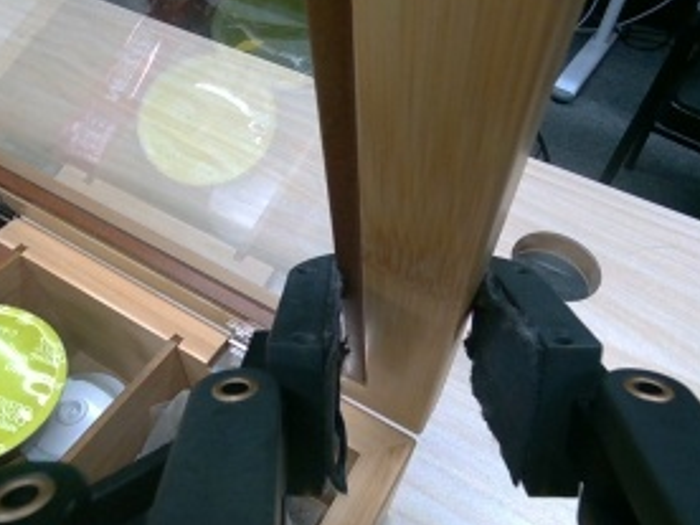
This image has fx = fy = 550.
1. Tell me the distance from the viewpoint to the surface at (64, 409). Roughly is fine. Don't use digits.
One hundred eighty-seven millimetres.
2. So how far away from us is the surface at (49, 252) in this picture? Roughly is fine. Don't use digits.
One hundred ninety-two millimetres.
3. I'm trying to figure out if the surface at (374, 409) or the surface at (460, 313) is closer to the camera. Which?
The surface at (460, 313).
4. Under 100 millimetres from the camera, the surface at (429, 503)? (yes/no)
No.
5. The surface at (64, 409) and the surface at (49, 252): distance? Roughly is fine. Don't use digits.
Fifty-four millimetres.
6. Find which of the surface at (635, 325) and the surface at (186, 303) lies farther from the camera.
The surface at (635, 325).
